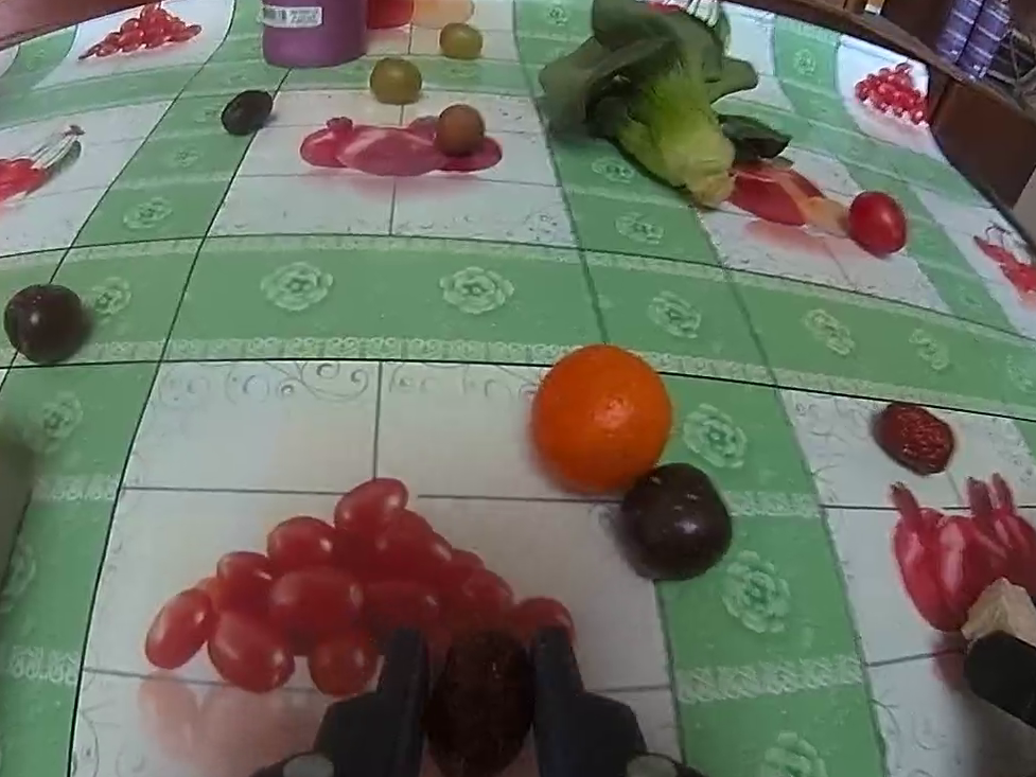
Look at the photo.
Knock the wrinkled red fruit seen at column 916, row 438 into the dark red fruit seen at column 478, row 719: which way does the dark red fruit seen at column 478, row 719 go on camera, left or right?
left
If the image were wrongly displayed as its mirror image, which way would one look from the dark plum to find the wrinkled red fruit seen at column 916, row 438, left or right?
left
If this photo were mirrored horizontally, which would appear on the right, the dark plum or the tomato seen at column 876, row 223?
the dark plum
If the wrist camera were rolled a half turn about its viewing axis before the shot, which side of the tomato seen at column 876, row 223 would the dark red fruit seen at column 478, row 719 appear on, right or left?
right
